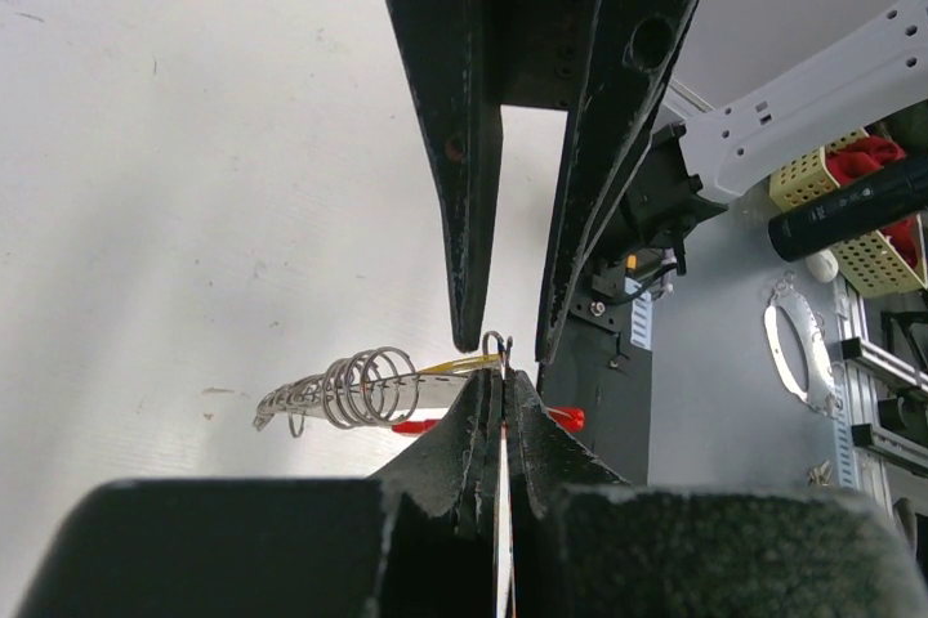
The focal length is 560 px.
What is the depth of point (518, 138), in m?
0.564
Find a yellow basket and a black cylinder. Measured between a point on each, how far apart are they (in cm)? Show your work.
Yellow basket: at (877, 271), depth ≈ 84.6 cm
Black cylinder: at (922, 180), depth ≈ 63.1 cm
Offset in the image plane ≈ 12.4 cm
Depth offset = 84.6 - 63.1 = 21.5 cm
Total distance = √(offset in the image plane² + depth offset²) = √(12.4² + 21.5²) = 24.8 cm
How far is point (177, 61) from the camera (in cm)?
39.6
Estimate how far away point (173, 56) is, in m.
0.396
